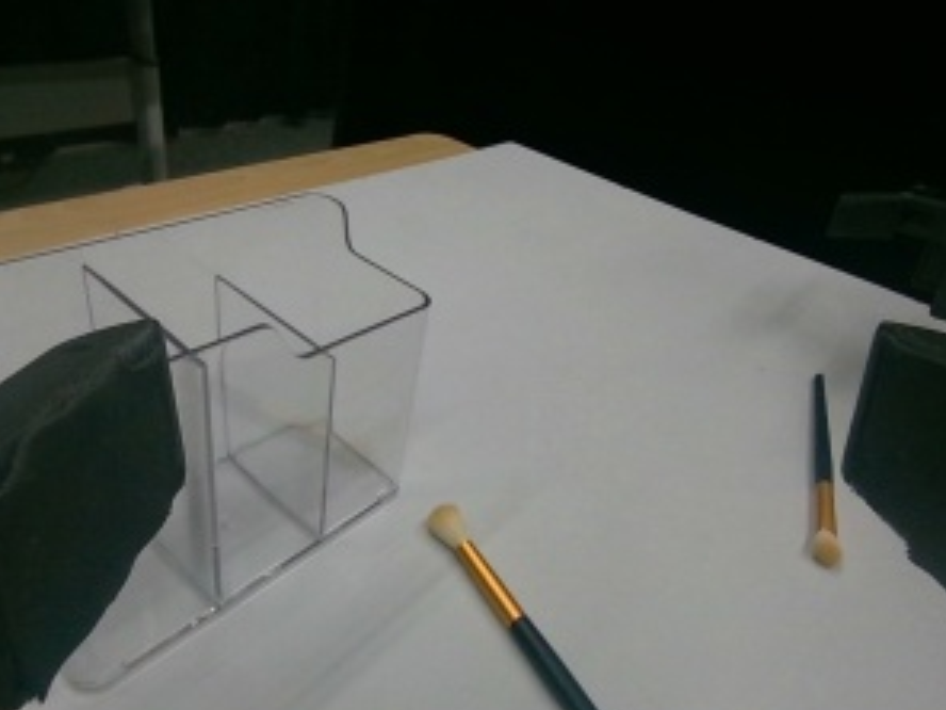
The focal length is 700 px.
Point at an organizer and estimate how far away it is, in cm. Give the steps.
Location: (190, 276)
Edge pixels: (129, 234), (284, 568)
Size in the image = sqrt((284 - 129)^2 + (568 - 234)^2) = 368 px
Physical size: about 11.5 cm
Depth = focal length * physical size / size in the image = 700 * 11.5 / 368 = 21.9 cm
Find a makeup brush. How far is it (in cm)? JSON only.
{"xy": [445, 519], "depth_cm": 25.7}
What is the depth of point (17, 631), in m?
0.058
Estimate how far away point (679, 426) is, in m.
0.342
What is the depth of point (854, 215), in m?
0.388
